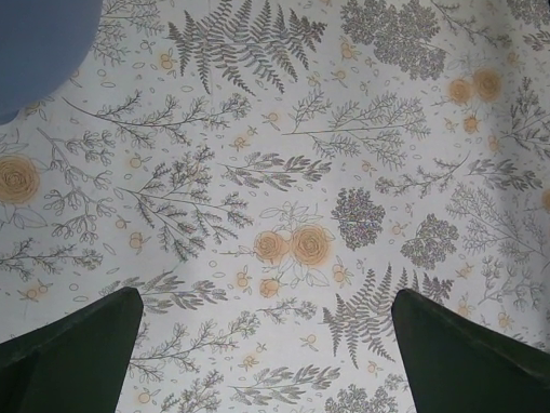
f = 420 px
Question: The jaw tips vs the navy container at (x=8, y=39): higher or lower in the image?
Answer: In the image, the jaw tips appear lower than the navy container at (x=8, y=39).

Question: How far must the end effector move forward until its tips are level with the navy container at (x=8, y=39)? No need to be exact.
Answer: 14 cm ahead.

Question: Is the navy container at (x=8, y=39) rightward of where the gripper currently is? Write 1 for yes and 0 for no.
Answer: 0

